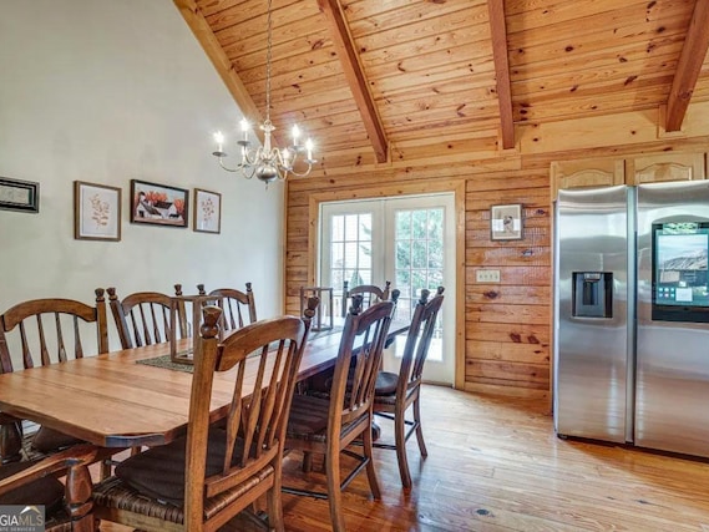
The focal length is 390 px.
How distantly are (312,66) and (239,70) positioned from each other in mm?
790

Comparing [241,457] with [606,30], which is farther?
[606,30]

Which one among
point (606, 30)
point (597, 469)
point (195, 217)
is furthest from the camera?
point (195, 217)

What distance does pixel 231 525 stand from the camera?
1371mm

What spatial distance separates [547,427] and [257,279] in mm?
3032

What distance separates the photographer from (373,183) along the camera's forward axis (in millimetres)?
4148

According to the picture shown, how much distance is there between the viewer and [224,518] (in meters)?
1.18

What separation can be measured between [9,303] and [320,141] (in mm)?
2966

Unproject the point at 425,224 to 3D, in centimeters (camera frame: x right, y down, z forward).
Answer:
(72, -42, 394)

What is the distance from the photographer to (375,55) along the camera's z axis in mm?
3341

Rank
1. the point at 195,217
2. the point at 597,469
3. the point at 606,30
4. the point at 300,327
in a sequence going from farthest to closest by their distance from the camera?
the point at 195,217 → the point at 606,30 → the point at 597,469 → the point at 300,327

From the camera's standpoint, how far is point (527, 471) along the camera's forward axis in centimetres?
222

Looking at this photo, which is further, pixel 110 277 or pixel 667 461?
pixel 110 277

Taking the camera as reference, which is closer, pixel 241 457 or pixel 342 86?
pixel 241 457

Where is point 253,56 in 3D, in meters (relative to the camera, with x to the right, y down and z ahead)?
(-0.95, -1.97, 3.72)

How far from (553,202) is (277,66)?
279cm

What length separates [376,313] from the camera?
1.61 m

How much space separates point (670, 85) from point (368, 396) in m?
3.21

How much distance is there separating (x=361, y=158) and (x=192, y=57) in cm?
180

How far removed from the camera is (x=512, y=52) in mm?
2999

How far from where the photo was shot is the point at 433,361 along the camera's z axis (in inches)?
153

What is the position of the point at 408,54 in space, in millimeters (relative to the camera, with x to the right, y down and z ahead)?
(451, -1772, 3263)

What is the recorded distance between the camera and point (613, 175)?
297cm
